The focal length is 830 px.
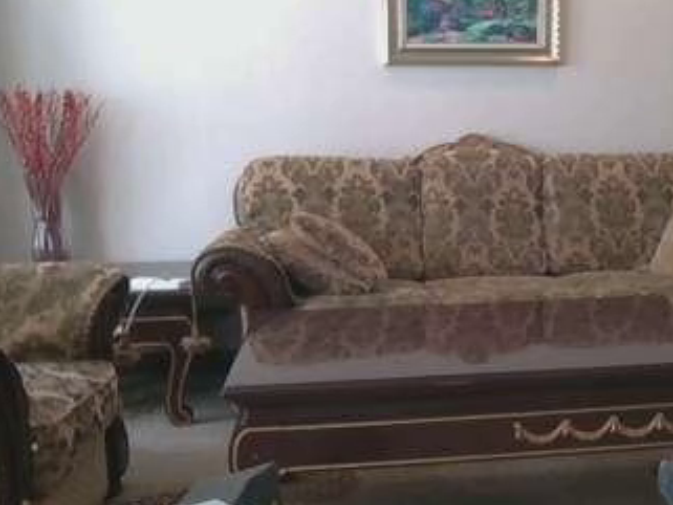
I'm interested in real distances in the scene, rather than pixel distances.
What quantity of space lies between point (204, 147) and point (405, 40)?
963 mm

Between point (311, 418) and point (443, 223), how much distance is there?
1.779m

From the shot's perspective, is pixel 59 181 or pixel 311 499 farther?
pixel 59 181

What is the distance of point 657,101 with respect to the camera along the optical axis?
3578 mm

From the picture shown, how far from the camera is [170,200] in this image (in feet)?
11.790

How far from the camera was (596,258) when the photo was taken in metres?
3.286

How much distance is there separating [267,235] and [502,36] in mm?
1430

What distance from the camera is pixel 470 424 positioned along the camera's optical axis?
1676 mm

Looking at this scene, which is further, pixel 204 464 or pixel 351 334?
pixel 204 464

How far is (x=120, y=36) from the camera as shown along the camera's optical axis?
3.511 metres

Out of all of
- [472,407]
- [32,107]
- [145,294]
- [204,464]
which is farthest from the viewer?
[32,107]

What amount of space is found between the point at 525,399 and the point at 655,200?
6.369 feet

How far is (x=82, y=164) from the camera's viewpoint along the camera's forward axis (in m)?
3.568

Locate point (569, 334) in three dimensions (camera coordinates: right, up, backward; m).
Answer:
(0.566, -0.199, -1.955)

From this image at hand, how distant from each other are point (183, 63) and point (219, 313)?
1.211m

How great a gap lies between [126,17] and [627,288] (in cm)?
227.3

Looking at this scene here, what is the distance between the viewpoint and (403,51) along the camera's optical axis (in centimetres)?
353.3

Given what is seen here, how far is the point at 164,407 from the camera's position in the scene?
3.146 meters

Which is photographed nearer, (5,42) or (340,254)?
(340,254)

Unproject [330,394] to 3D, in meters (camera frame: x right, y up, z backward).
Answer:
(-0.011, -0.284, -1.641)

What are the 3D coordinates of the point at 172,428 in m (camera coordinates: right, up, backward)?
(-0.561, -0.612, -2.901)

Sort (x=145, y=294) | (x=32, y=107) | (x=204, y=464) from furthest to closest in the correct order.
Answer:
(x=32, y=107)
(x=145, y=294)
(x=204, y=464)

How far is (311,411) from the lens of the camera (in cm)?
166.4
